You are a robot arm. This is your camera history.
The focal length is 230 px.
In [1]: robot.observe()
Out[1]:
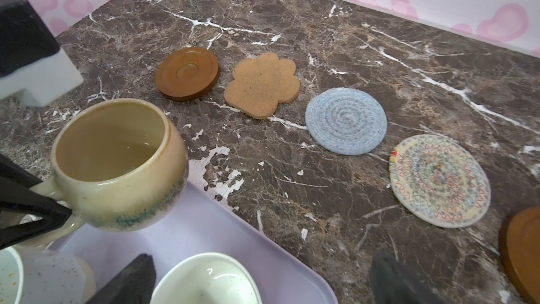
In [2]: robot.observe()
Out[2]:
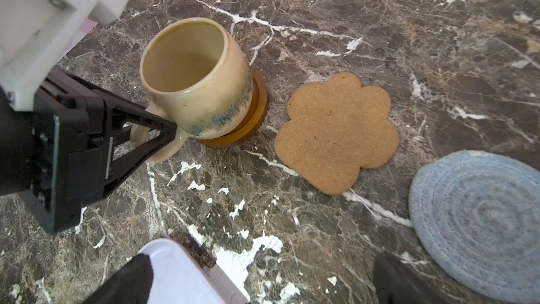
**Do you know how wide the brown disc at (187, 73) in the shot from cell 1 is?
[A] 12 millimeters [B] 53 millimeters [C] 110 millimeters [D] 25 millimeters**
C

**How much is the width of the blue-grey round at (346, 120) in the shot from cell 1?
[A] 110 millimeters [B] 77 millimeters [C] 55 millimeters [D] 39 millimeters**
A

